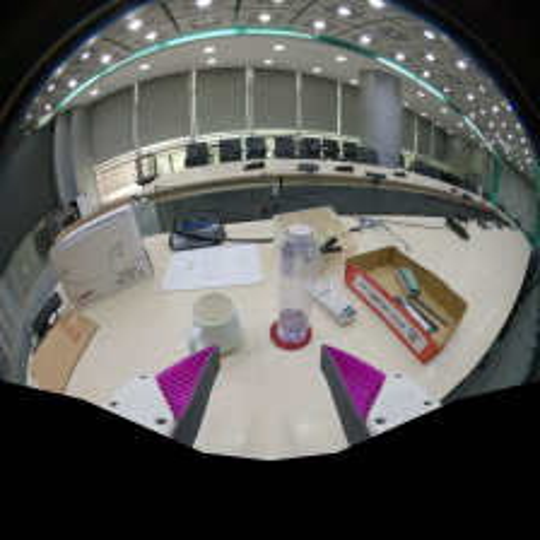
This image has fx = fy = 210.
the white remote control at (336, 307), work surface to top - 2.8 cm
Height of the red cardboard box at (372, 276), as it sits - 7.0 cm
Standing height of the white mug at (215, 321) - 9.9 cm
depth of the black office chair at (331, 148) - 497.2 cm
